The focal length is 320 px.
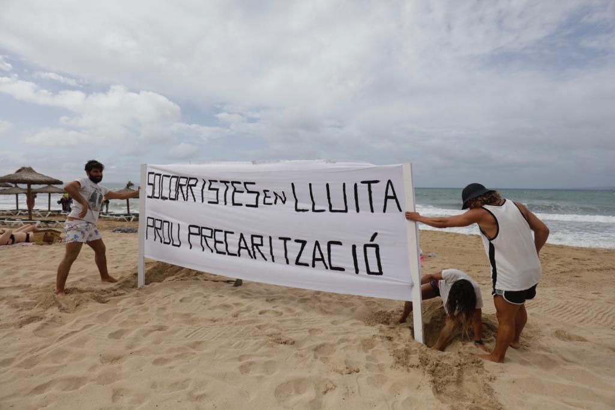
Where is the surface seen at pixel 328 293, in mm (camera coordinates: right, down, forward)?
(314, 1300, 4758)

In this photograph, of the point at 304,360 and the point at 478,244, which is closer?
the point at 304,360

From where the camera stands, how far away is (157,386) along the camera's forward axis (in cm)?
239

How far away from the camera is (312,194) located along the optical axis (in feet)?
12.0

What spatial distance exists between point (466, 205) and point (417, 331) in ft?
4.24

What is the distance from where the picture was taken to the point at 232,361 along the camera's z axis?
2742 millimetres

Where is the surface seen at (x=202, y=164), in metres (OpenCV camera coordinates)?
(-1.52, -0.59, 4.66)

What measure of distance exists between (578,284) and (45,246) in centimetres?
1151

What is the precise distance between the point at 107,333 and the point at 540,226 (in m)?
4.15

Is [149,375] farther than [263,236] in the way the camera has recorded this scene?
No

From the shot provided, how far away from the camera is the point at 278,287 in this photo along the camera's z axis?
4.96m

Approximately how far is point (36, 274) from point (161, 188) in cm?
252

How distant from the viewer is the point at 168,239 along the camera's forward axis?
15.5ft

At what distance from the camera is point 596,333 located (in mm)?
3631

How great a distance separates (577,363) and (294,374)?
2.53 metres

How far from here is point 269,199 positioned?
13.0ft

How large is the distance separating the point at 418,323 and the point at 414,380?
655 millimetres

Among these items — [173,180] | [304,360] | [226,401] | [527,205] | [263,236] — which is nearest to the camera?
[226,401]

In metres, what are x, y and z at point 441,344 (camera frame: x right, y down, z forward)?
(1.26, 1.32, 3.04)

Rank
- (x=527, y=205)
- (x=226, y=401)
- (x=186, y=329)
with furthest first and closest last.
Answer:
(x=527, y=205), (x=186, y=329), (x=226, y=401)

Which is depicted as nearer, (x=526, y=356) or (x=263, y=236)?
(x=526, y=356)

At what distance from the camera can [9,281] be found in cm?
475

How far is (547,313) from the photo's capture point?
171 inches
